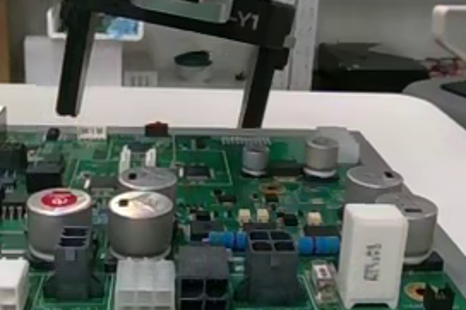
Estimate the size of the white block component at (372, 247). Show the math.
Physical size ≈ 2.5 cm
Endpoints: (367, 304), (377, 205)
Size in pixels = √((377 - 367)² + (304 - 205)²) = 100 px
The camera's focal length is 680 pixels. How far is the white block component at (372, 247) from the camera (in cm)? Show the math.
Distance from the camera = focal length × physical size / size in pixels = 680 × 2.5 / 100 = 17.0 cm
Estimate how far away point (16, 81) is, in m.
2.716
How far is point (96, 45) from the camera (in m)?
2.603
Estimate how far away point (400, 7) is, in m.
2.968
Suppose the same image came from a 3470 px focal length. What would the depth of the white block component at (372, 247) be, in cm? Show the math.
Distance from the camera = focal length × physical size / size in pixels = 3470 × 2.5 / 100 = 86.8 cm
